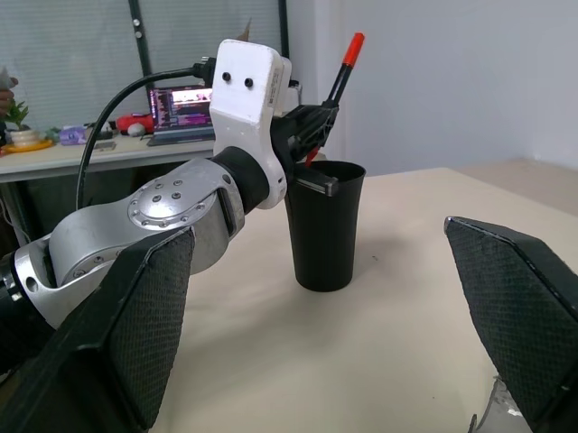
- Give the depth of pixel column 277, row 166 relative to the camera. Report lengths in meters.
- 0.242 meters
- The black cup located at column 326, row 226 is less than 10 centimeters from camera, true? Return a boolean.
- false
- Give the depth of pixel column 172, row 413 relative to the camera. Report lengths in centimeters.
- 23.8 centimeters
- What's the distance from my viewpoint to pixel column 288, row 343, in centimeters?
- 28.9 centimeters
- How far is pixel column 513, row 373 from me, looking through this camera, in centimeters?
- 7.2 centimeters
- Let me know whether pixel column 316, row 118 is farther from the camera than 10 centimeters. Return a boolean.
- true
